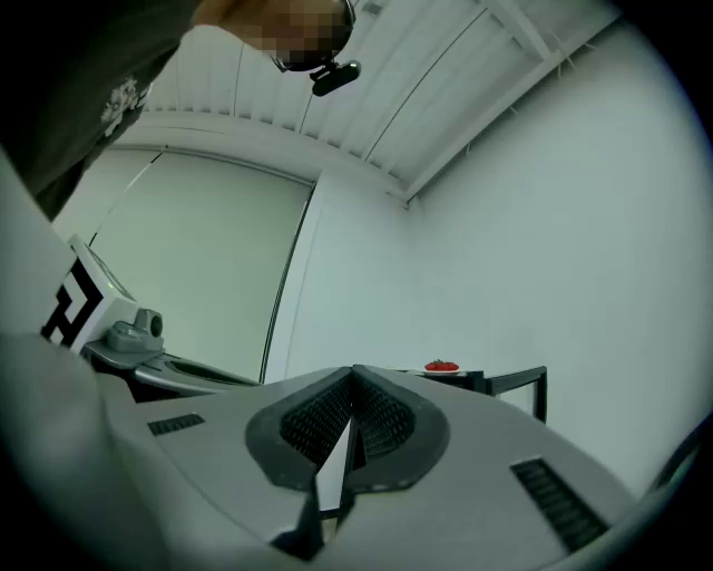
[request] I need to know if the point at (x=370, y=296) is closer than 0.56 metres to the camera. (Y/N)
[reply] N
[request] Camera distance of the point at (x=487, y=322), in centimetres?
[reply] 85.3 centimetres
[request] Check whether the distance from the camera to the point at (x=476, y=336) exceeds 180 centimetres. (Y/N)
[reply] N
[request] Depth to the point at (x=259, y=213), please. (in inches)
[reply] 48.2 inches
